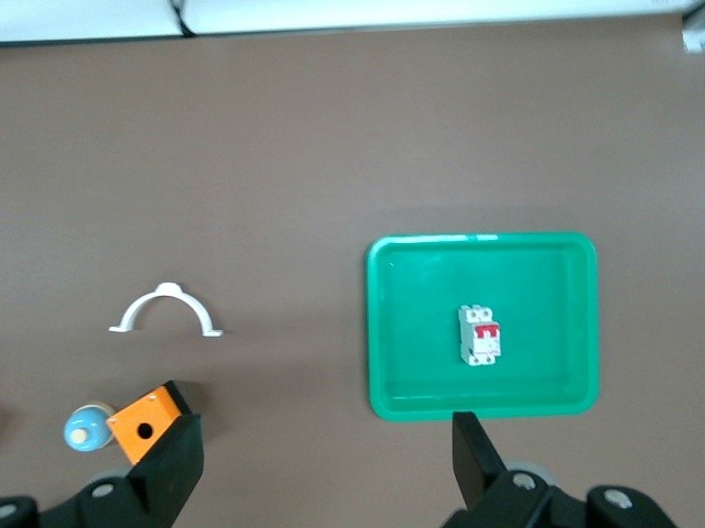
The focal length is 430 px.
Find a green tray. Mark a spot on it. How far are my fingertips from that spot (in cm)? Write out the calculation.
Where the fingertips would meet: pixel (327, 420), depth ≈ 16.4 cm
Green tray: pixel (534, 277), depth ≈ 63.2 cm
Ahead = object depth - fingertip depth = 63.2 - 16.4 = 46.8 cm
Right of the fingertips ≈ 27.8 cm
Down from the fingertips ≈ -4.2 cm
Total distance = sqrt(ahead^2 + right^2 + down^2) = sqrt(46.8^2 + 27.8^2 + (-4.2)^2) = 54.6 cm
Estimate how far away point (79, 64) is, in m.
0.603
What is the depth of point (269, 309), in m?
0.618
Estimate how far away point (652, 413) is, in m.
0.641
